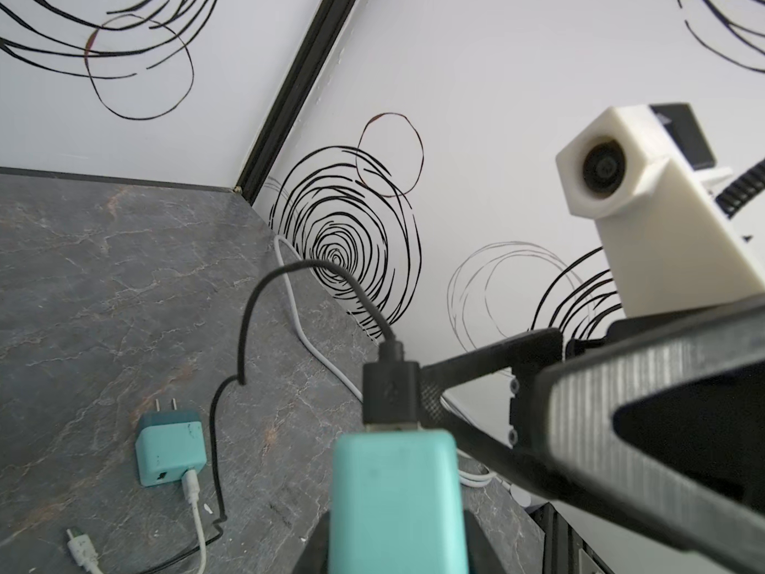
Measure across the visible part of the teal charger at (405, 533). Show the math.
Real size ≈ 2.7 cm
Edges: (329, 533), (465, 533)
Size in pixels = 465 − 329 = 136 px
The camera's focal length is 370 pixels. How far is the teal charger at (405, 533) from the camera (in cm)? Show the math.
Depth = focal length × real size ÷ size in pixels = 370 × 2.7 ÷ 136 = 7.3 cm
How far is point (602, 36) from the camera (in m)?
0.45
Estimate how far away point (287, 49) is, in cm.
57.2
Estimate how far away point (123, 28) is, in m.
0.41
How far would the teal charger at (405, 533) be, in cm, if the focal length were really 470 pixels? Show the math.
Depth = focal length × real size ÷ size in pixels = 470 × 2.7 ÷ 136 = 9.3 cm
